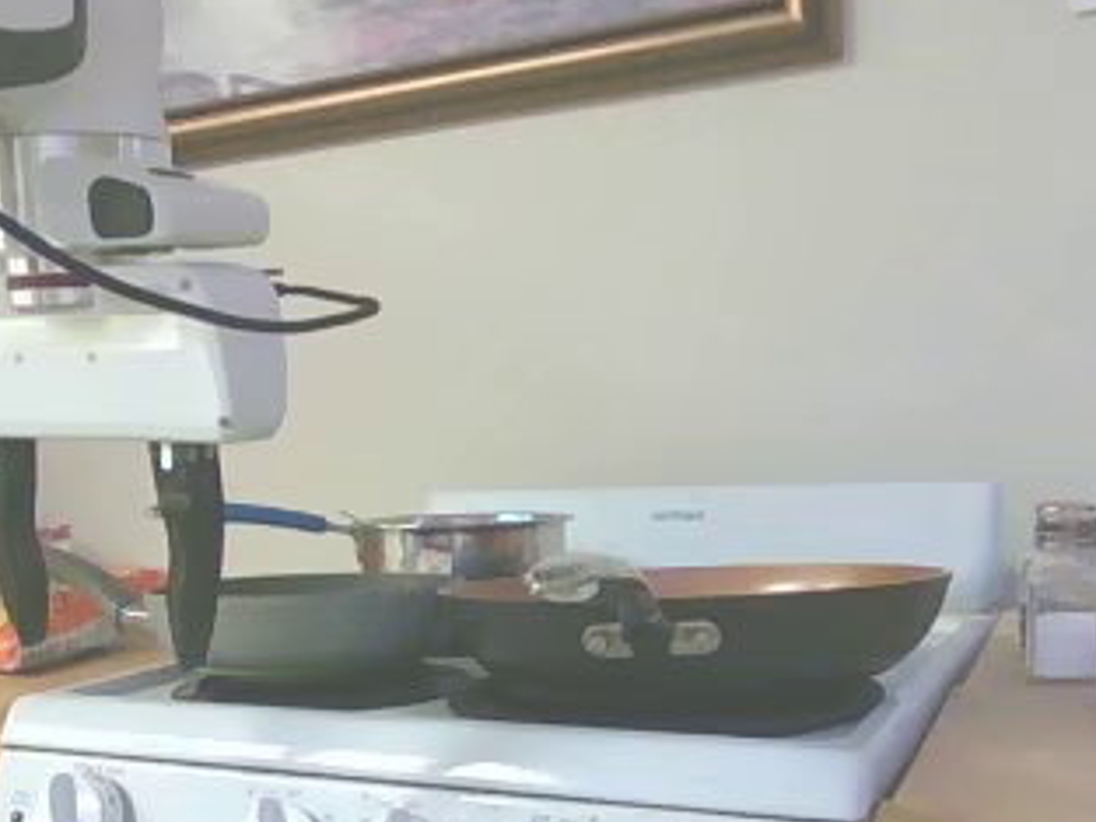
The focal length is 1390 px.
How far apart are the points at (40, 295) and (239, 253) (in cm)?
8.5
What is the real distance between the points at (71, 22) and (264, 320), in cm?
13.1
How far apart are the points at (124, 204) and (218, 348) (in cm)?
6.7
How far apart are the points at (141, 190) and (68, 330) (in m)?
0.082
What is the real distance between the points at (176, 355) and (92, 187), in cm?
7.3
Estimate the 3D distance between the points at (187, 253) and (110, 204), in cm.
3.6
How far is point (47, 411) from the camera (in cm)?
60.5
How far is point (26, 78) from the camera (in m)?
0.520
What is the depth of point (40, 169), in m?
0.556
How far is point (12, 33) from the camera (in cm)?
49.8
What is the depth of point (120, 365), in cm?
57.8
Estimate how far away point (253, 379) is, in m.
0.557
